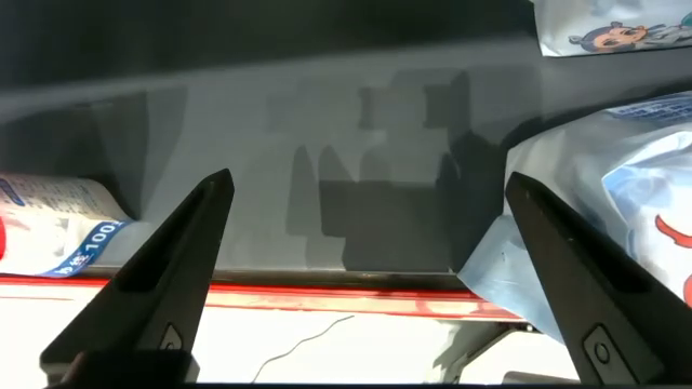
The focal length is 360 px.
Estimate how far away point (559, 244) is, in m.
0.095
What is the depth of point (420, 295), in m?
0.192
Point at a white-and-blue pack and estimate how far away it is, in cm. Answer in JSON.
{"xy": [54, 216], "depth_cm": 18.3}
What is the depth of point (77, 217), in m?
0.195
